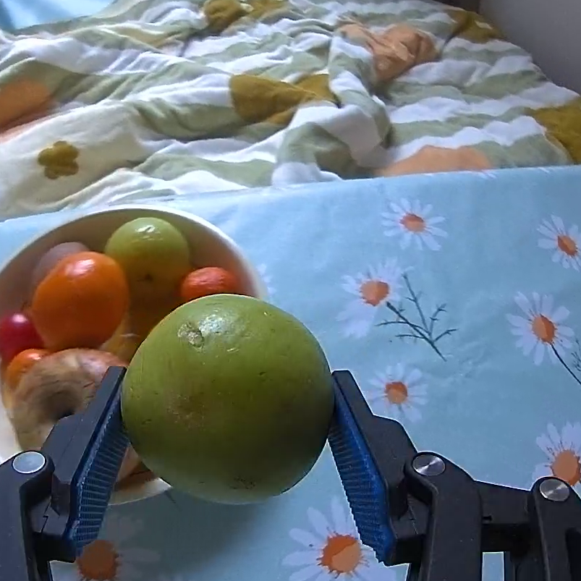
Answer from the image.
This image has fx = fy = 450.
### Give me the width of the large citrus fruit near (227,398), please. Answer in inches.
2 inches.

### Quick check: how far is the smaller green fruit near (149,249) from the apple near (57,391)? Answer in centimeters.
11 centimeters.

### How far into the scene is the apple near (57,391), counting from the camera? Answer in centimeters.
20 centimeters.

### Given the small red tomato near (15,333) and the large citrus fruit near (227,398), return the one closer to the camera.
The large citrus fruit.

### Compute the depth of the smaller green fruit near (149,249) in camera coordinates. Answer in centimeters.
28 centimeters.

